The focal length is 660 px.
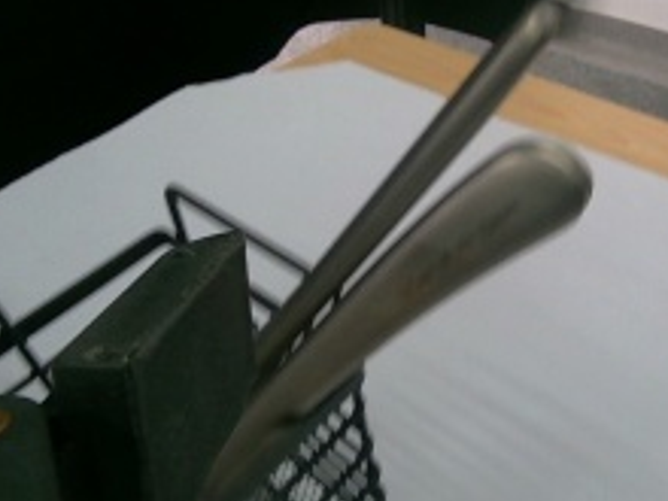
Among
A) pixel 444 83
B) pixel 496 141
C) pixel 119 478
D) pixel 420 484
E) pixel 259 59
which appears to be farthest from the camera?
pixel 259 59

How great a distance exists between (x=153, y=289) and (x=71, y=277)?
33.6cm

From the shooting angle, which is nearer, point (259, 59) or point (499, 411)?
point (499, 411)

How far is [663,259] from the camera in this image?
0.333m

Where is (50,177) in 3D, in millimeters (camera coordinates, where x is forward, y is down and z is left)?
(470, -49, 187)

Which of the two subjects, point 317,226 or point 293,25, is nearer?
point 317,226

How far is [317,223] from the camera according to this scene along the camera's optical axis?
1.298 ft

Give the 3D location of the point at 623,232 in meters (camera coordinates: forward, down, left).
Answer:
(0.352, -0.010, -0.163)

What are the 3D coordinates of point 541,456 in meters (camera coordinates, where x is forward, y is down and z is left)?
(0.265, 0.085, -0.086)

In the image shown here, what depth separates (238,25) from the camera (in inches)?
57.44

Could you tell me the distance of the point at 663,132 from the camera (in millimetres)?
446

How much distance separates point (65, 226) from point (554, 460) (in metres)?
0.317

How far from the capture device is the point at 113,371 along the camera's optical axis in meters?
0.068

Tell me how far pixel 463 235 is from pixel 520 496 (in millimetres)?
175

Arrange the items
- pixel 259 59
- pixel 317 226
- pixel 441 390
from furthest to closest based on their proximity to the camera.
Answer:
1. pixel 259 59
2. pixel 317 226
3. pixel 441 390

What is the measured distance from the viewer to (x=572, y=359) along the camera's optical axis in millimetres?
297

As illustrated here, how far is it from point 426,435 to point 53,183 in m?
0.313

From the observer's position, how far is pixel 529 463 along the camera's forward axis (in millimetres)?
265

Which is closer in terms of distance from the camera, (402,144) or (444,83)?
(402,144)

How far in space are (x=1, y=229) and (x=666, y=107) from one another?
1.560 metres

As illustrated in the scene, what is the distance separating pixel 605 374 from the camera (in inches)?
11.34

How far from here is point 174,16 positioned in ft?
4.394

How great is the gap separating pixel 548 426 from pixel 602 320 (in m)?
0.067
